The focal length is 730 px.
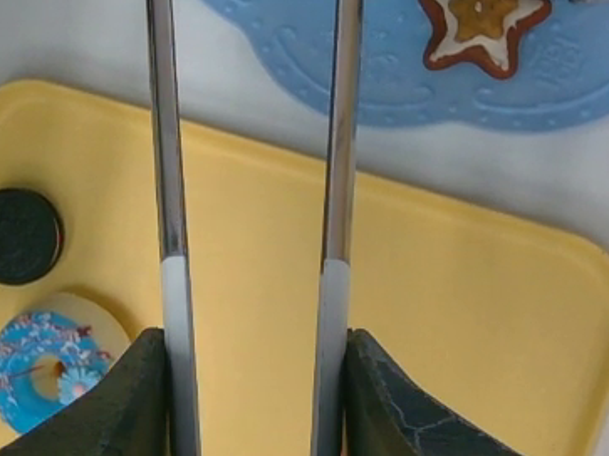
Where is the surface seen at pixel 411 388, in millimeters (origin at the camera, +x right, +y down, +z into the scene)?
(16, 24, 108)

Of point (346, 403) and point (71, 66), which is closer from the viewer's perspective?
point (346, 403)

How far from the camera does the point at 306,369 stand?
0.323 metres

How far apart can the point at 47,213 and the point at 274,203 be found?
0.105 metres

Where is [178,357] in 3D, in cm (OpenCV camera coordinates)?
(-2.2, 2.3, 12.7)

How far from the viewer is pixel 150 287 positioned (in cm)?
33.3

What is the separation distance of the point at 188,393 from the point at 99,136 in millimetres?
233

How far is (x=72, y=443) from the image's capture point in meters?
0.084

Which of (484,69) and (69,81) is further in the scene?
(69,81)

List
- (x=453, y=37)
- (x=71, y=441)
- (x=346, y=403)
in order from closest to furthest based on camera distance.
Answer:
(x=71, y=441) < (x=346, y=403) < (x=453, y=37)

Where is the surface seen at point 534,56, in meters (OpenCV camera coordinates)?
(0.091, -0.068, 0.297)

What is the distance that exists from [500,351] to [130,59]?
0.211 meters

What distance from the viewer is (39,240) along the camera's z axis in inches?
13.02

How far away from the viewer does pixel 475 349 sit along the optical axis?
12.22 inches

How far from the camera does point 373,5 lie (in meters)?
0.315

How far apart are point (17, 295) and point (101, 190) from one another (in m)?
0.068

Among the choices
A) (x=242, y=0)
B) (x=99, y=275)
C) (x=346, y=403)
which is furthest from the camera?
(x=99, y=275)

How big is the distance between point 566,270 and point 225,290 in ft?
0.479

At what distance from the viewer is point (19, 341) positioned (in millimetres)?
313

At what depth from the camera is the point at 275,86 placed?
12.76 inches

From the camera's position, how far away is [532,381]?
307 mm

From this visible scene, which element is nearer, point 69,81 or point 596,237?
point 596,237

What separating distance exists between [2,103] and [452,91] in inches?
8.20
